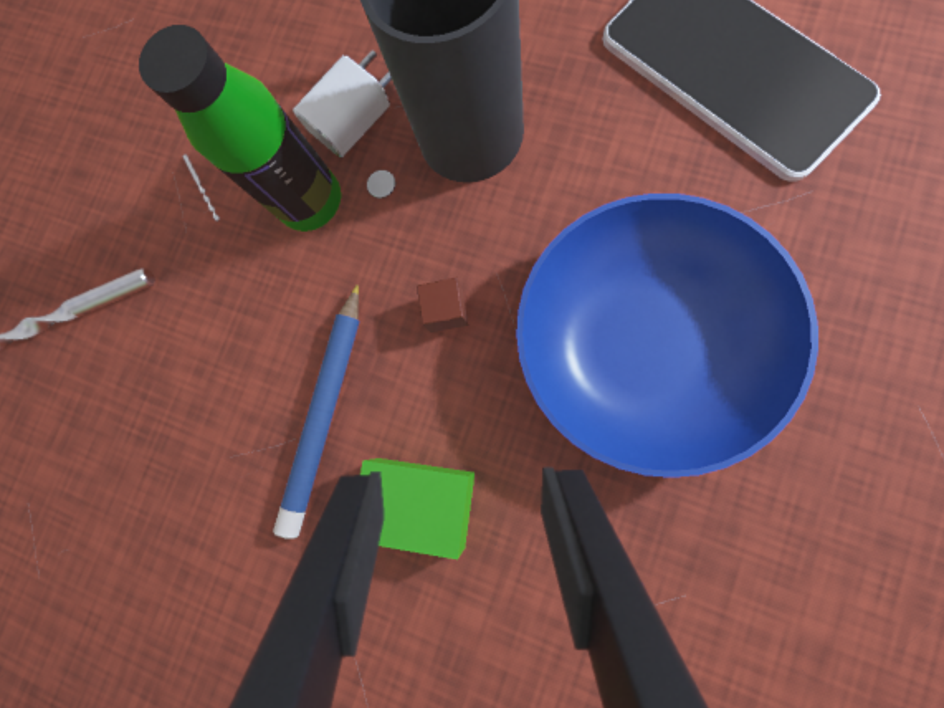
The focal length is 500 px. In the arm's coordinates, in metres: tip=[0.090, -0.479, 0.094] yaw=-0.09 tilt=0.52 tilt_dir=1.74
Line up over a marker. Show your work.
Marker: pixel (318, 419)
Spot straight below the gripper: (507, 457)
Error right in the picture ~ -0.106 m
Error up in the picture ~ 0.024 m
Picture right, in the arm's axes = (cos(yaw), sin(yaw)) = (cos(-0.09), sin(-0.09)) = (0.996, -0.090)
Picture up, in the arm's axes = (-sin(yaw), cos(yaw)) = (0.090, 0.996)
Move = error right * picture right + error up * picture up = -0.106 * (0.996, -0.090) + 0.024 * (0.090, 0.996) = (-0.103, 0.033) m
Target = tip + move = (0.090, -0.479) + (-0.103, 0.033) = (-0.013, -0.446) m
Length of the move = sqrt((-0.103)**2 + 0.033**2) = 0.108 m
Lined up already (within 0.02 m)? 0.108 >= 0.02, so no
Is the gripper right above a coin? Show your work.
Coin: pixel (381, 184)
Spot straight below the gripper: (507, 457)
Error right in the picture ~ -0.072 m
Error up in the picture ~ 0.169 m
Picture right, in the arm's axes = (cos(yaw), sin(yaw)) = (cos(-0.09), sin(-0.09)) = (0.996, -0.090)
Picture up, in the arm's axes = (-sin(yaw), cos(yaw)) = (0.090, 0.996)
Move = error right * picture right + error up * picture up = -0.072 * (0.996, -0.090) + 0.169 * (0.090, 0.996) = (-0.057, 0.175) m
Target = tip + move = (0.090, -0.479) + (-0.057, 0.175) = (0.033, -0.304) m
Length of the move = sqrt((-0.057)**2 + 0.175**2) = 0.184 m
Lined up (within 0.02 m)? 0.184 >= 0.02, so no
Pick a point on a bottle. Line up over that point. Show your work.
Bottle: pixel (240, 128)
Spot straight below the gripper: (507, 457)
Error right in the picture ~ -0.109 m
Error up in the picture ~ 0.151 m
Picture right, in the arm's axes = (cos(yaw), sin(yaw)) = (cos(-0.09), sin(-0.09)) = (0.996, -0.090)
Picture up, in the arm's axes = (-sin(yaw), cos(yaw)) = (0.090, 0.996)
Move = error right * picture right + error up * picture up = -0.109 * (0.996, -0.090) + 0.151 * (0.090, 0.996) = (-0.095, 0.160) m
Target = tip + move = (0.090, -0.479) + (-0.095, 0.160) = (-0.005, -0.319) m
Length of the move = sqrt((-0.095)**2 + 0.160**2) = 0.186 m
Lined up already (within 0.02 m)? 0.186 >= 0.02, so no
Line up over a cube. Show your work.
Cube: pixel (442, 305)
Spot straight below the gripper: (507, 457)
Error right in the picture ~ -0.032 m
Error up in the picture ~ 0.083 m
Picture right, in the arm's axes = (cos(yaw), sin(yaw)) = (cos(-0.09), sin(-0.09)) = (0.996, -0.090)
Picture up, in the arm's axes = (-sin(yaw), cos(yaw)) = (0.090, 0.996)
Move = error right * picture right + error up * picture up = -0.032 * (0.996, -0.090) + 0.083 * (0.090, 0.996) = (-0.024, 0.086) m
Target = tip + move = (0.090, -0.479) + (-0.024, 0.086) = (0.066, -0.393) m
Length of the move = sqrt((-0.024)**2 + 0.086**2) = 0.089 m
Lined up already (within 0.02 m)? 0.089 >= 0.02, so no
